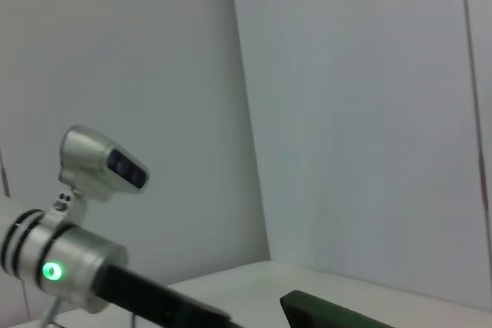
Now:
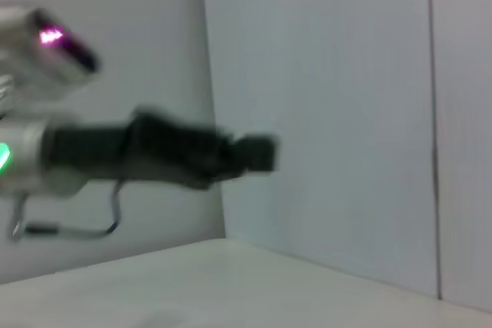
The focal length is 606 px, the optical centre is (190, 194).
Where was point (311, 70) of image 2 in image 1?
[348, 87]
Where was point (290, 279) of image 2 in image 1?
[340, 295]
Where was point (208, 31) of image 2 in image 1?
[241, 56]
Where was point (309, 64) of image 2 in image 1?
[346, 81]
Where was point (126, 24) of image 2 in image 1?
[161, 54]
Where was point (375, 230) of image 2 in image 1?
[424, 242]
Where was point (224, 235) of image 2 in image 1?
[268, 256]
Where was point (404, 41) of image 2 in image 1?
[441, 53]
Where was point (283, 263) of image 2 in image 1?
[331, 279]
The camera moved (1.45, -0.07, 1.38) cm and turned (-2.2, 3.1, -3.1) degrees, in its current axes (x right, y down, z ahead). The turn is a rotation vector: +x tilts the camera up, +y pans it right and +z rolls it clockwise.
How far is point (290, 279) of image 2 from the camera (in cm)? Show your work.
Same point in image 1: (340, 295)
Lens distortion: small
With the camera's turn undone = (340, 295) rotated by (2.2, -3.1, 3.1) degrees = (300, 277)
Disparity in x = 300 - 290 = 10 px
Pixels from centre = 300 - 190 = 110 px
Depth = (focal length · move right - pixels from centre · move ahead) / disparity = (606 · 1.45 - 110 · 1.38) / 10 = (878.7 - 151.8) / 10 = 726.9 / 10 = 72.7 cm
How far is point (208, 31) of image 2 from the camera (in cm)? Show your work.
Same point in image 1: (241, 56)
Lens distortion: small
With the camera's turn undone = (241, 56) rotated by (2.2, -3.1, 3.1) degrees = (216, 34)
Disparity in x = 216 - 208 = 8 px, too small to triangulate
Depth by eye ≈ 91.8 cm
